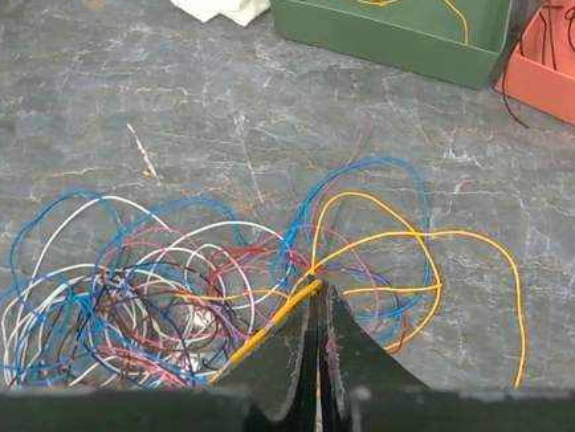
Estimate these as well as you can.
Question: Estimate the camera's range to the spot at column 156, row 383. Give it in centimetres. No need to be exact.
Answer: Roughly 40 cm

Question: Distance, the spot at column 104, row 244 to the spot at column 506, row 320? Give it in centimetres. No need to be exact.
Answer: Roughly 33 cm

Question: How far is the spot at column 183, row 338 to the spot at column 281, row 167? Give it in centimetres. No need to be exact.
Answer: Roughly 16 cm

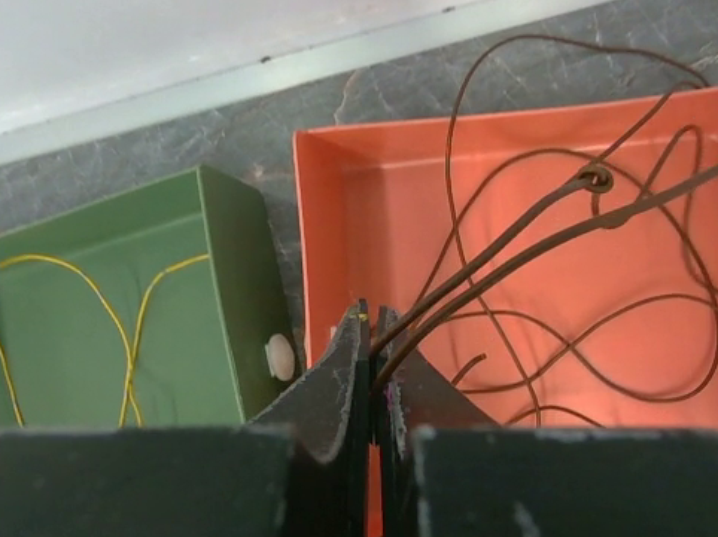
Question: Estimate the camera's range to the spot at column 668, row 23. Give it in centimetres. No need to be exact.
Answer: Roughly 27 cm

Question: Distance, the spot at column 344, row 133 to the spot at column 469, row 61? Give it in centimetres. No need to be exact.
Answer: Roughly 9 cm

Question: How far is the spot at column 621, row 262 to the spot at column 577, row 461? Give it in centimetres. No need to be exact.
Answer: Roughly 26 cm

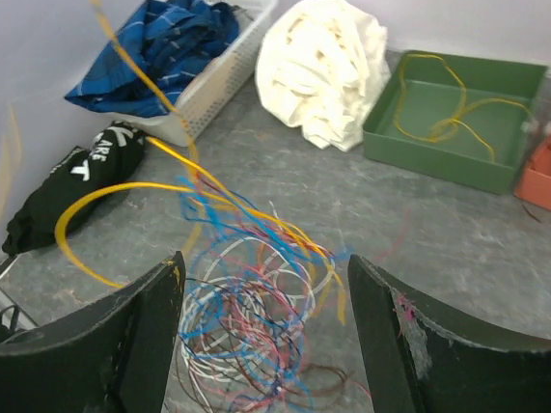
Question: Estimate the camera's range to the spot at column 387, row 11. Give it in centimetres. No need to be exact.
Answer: Roughly 66 cm

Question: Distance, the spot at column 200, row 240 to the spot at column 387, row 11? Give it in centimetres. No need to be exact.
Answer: Roughly 51 cm

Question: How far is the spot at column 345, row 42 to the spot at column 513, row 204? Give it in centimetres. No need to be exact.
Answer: Roughly 34 cm

